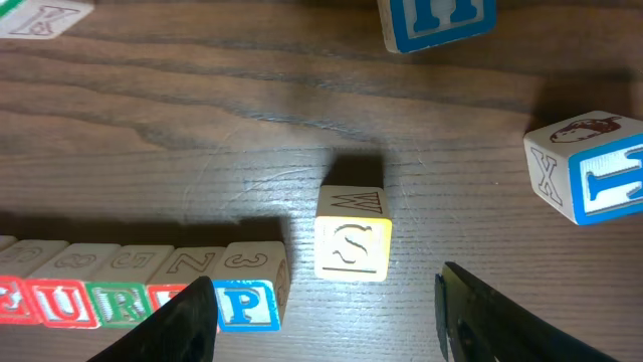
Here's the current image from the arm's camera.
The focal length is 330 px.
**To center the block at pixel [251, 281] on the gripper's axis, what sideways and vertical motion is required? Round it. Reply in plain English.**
To line the gripper up with the block at pixel [251, 281] in its own frame, it should move 3 centimeters left and 3 centimeters down.

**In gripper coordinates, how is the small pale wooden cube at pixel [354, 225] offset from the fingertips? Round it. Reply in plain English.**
1 centimeter to the right, 0 centimeters up and 4 centimeters forward to reach the small pale wooden cube at pixel [354, 225].

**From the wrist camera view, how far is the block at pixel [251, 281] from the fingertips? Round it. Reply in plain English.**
I estimate 6 centimeters.

